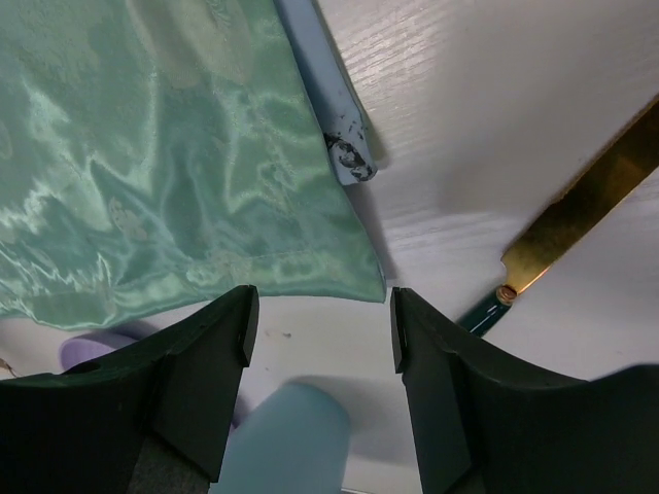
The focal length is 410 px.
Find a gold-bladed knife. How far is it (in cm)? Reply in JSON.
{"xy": [630, 156], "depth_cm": 12.6}
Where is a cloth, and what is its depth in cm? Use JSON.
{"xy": [168, 180], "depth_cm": 21.2}
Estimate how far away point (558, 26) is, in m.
0.117
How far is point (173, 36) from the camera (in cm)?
16.9
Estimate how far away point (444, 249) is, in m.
0.172
